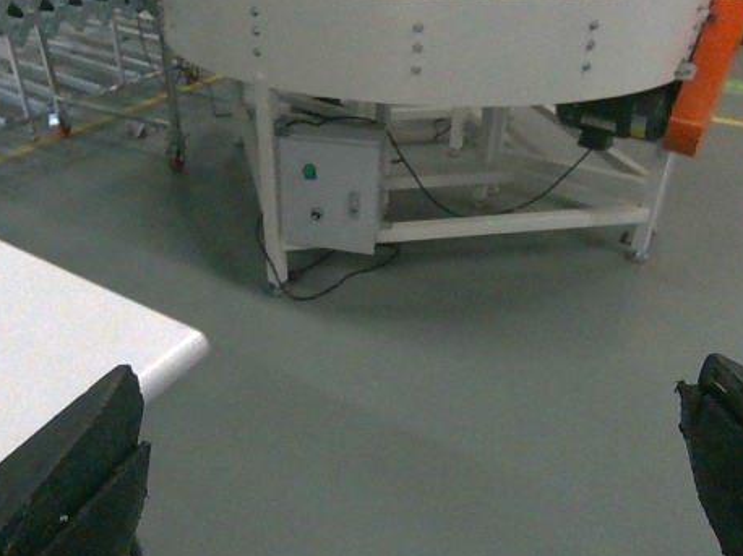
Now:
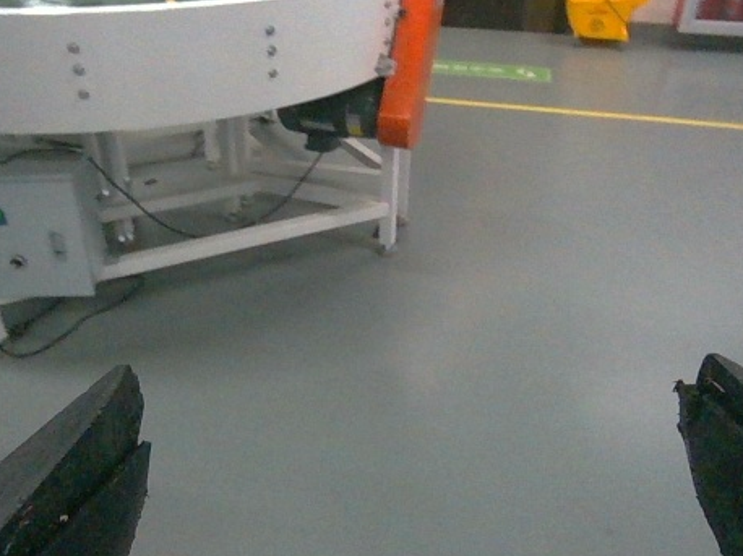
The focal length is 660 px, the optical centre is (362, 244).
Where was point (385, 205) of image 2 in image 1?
[646, 210]
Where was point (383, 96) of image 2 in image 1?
[677, 100]
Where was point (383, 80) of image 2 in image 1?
[680, 84]
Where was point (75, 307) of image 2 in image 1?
[342, 264]
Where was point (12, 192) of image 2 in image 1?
[326, 151]
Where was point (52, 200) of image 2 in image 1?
[358, 163]
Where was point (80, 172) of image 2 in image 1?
[382, 141]
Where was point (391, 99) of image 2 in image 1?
[686, 104]
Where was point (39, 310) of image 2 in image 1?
[310, 262]
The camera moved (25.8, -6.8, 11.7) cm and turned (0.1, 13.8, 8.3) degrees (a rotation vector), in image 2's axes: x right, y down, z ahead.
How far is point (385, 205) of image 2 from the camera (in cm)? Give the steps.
Same point in image 1: (646, 210)
Lens distortion: small
Without the rotation = (646, 210) rotated by (-0.1, -13.8, -8.3) degrees = (466, 187)
Parallax in x = 466 - 385 = 81 px
Pixels from centre = 466 - 362 = 104 px
Depth = (focal length × move right - pixels from centre × move ahead) / parallax = (660 × 25.8 - 104 × 11.7) / 81 = (17028 - 1216.8) / 81 = 15811.2 / 81 = 195.2 cm
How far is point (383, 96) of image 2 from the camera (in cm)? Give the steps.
Same point in image 1: (677, 100)
Lens distortion: small
Without the rotation = (677, 100) rotated by (-0.1, -13.8, -8.3) degrees = (478, 82)
Parallax in x = 478 - 383 = 95 px
Pixels from centre = 478 - 362 = 116 px
Depth = (focal length × move right - pixels from centre × move ahead) / parallax = (660 × 25.8 - 116 × 11.7) / 95 = (17028 - 1357.2) / 95 = 15670.8 / 95 = 165.0 cm
